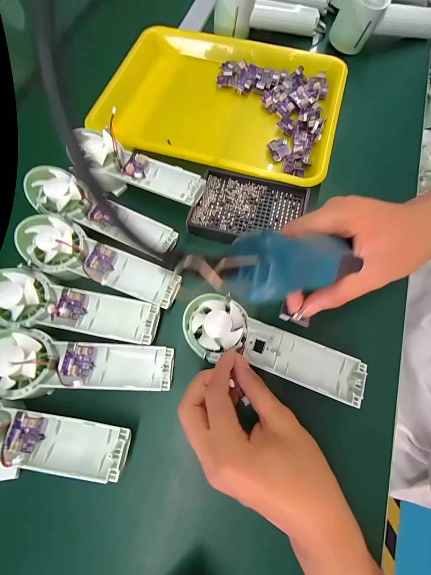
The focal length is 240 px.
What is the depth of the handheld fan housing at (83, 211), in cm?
29.2
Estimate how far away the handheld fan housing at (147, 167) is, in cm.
31.0
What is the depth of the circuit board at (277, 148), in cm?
33.8
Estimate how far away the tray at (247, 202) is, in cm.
30.4
